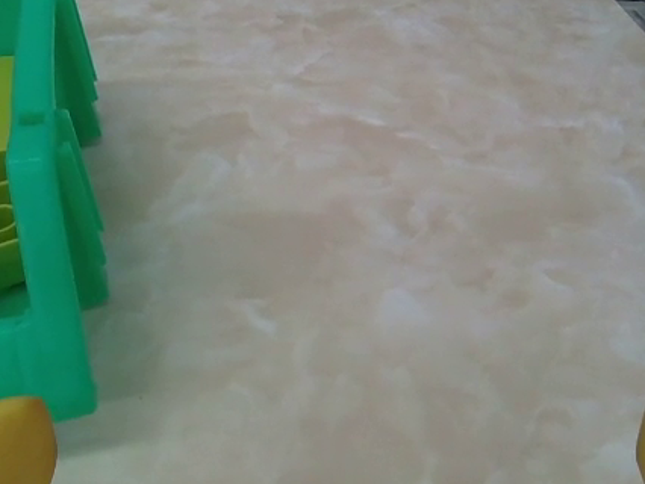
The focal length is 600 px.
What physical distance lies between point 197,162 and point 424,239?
104mm

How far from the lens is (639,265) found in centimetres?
22.7

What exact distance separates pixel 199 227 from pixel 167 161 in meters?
0.04

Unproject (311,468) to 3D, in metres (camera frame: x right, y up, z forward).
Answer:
(-0.003, -0.065, 0.176)

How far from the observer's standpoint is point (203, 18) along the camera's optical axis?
34.3 centimetres

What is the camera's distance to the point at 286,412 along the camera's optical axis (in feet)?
0.61

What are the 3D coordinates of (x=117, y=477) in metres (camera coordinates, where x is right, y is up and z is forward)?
(-0.058, -0.066, 0.174)

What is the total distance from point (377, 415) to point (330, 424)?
1.5cm

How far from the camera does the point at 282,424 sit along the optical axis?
0.606ft

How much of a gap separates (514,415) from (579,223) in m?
0.09

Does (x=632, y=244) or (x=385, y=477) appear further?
(x=632, y=244)

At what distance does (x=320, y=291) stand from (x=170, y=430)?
2.68 inches

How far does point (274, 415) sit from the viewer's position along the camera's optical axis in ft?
0.61

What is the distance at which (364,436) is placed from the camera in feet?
0.60

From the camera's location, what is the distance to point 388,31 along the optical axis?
1.113 ft

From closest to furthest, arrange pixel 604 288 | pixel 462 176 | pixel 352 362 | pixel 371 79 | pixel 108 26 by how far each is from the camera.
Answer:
1. pixel 352 362
2. pixel 604 288
3. pixel 462 176
4. pixel 371 79
5. pixel 108 26

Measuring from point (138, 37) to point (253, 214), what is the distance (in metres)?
0.15

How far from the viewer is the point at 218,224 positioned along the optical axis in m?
0.24

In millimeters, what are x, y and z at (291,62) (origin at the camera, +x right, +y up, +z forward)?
(-17, 96, 315)

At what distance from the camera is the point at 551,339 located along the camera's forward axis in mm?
205

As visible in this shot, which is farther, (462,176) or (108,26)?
(108,26)

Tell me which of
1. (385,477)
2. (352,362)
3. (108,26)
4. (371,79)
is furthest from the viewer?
(108,26)

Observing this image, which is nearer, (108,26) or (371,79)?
(371,79)
